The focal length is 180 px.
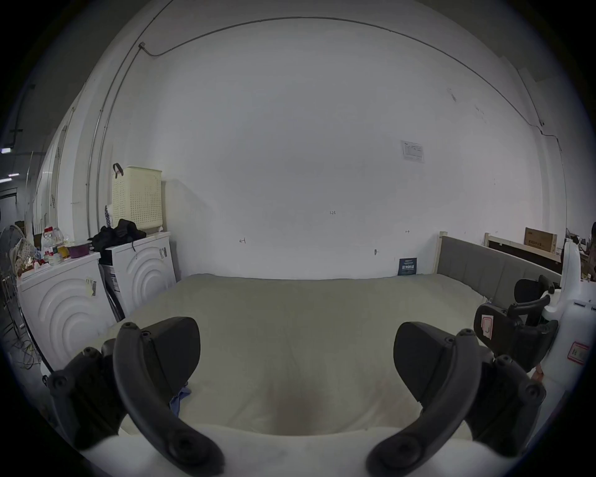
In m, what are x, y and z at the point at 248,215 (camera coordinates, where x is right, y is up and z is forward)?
(-0.355, 0.171, 1.222)

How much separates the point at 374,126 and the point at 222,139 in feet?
3.813

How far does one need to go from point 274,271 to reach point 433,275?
125.7 cm

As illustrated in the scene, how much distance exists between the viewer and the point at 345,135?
110.8 cm

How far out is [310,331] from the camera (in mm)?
654

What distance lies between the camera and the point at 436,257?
1.205m

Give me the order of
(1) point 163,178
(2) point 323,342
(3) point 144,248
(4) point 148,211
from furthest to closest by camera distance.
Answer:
(1) point 163,178, (4) point 148,211, (3) point 144,248, (2) point 323,342

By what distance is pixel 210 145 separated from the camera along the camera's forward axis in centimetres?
113.4

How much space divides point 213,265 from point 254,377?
1049 millimetres

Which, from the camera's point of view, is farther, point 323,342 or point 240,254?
point 240,254

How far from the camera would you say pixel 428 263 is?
1249 mm

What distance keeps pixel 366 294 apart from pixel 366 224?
1.659 ft

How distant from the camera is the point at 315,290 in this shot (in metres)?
1.055

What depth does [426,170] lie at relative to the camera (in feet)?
3.694

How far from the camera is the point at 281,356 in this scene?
1.686 feet

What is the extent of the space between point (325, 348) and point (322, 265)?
0.744 m

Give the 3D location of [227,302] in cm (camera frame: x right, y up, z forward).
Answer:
(-38.8, -34.3, 87.1)

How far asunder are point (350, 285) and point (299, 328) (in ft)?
1.842

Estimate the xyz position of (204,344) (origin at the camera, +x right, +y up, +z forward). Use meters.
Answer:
(-0.354, -0.399, 0.529)

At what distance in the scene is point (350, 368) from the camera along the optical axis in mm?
449

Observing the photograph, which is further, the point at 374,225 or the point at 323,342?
the point at 374,225

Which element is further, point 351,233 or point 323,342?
point 351,233

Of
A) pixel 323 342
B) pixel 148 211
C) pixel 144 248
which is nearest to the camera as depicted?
pixel 323 342
